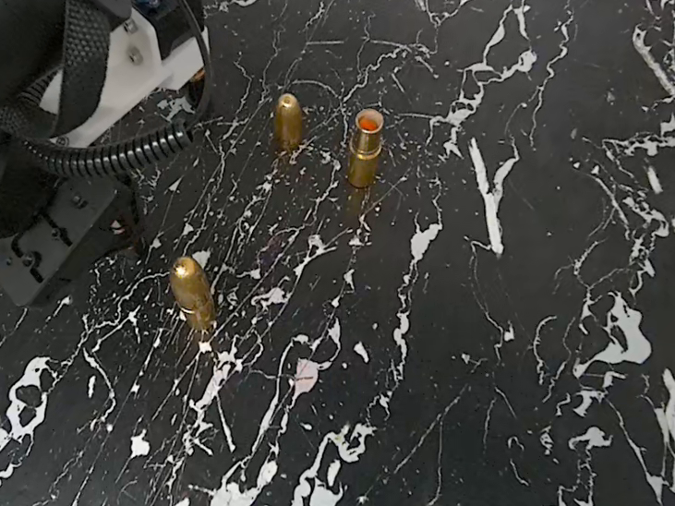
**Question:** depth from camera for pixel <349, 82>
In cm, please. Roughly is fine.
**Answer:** Depth: 45 centimeters.

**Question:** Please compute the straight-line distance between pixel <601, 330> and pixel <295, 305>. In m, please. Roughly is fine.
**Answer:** My estimate is 0.18 meters.

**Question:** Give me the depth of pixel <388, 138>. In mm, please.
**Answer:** 431 millimeters.

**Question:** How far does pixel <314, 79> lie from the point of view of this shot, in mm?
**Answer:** Depth: 448 millimeters.

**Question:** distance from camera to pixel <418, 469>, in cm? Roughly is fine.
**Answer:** Maybe 35 centimeters.

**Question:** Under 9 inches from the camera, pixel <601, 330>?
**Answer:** no

